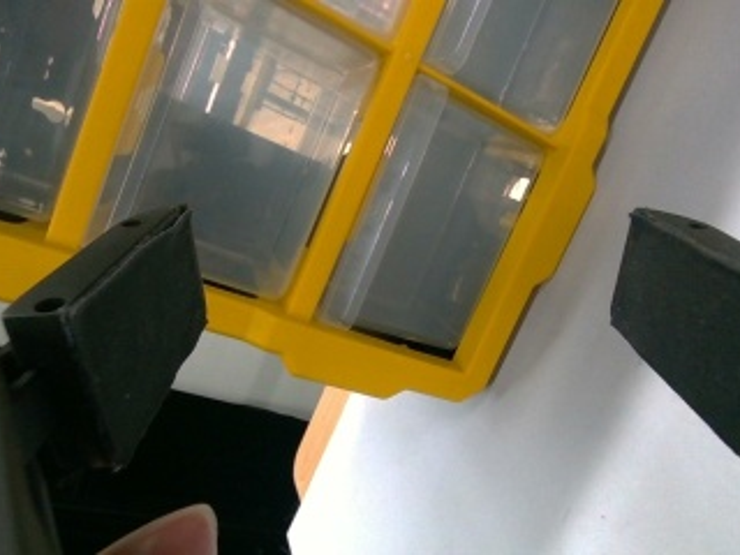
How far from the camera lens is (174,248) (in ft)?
0.296

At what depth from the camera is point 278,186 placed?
0.208 m

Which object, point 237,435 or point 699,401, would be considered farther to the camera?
point 237,435

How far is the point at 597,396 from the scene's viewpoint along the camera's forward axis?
20.9 centimetres

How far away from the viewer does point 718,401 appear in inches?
2.94

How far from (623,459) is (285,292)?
0.497 ft

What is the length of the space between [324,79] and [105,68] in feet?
0.262

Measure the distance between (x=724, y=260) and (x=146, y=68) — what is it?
0.606 feet

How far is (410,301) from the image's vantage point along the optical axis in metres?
0.242

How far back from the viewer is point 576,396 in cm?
21.8

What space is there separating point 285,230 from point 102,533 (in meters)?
1.162

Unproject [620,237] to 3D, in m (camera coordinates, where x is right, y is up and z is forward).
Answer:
(0.114, 0.018, 0.225)

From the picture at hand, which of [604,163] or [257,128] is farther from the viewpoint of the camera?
[604,163]

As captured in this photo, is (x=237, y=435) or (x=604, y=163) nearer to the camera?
(x=604, y=163)

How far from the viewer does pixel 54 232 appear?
0.183 metres

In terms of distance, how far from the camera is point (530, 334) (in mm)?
255

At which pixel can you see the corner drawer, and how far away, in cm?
[433,232], 23.6 cm

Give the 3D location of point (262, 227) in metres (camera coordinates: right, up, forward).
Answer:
(-0.045, 0.021, 0.211)
